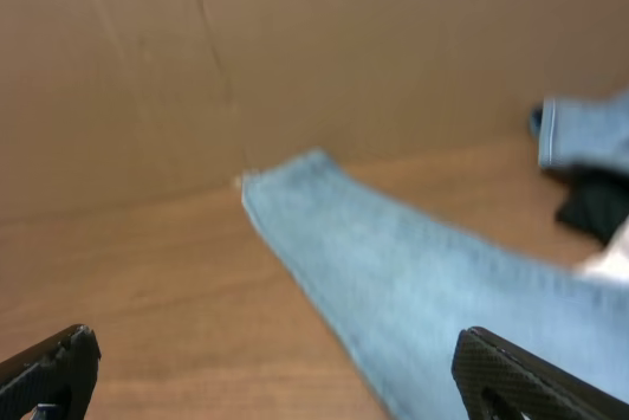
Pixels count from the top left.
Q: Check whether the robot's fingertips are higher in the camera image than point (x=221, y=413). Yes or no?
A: yes
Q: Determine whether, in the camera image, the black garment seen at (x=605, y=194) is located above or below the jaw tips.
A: above
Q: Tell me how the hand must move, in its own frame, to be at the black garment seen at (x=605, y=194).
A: 31.6 cm right, 7.1 cm down, 26.8 cm forward
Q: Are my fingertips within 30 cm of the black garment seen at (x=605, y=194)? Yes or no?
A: no
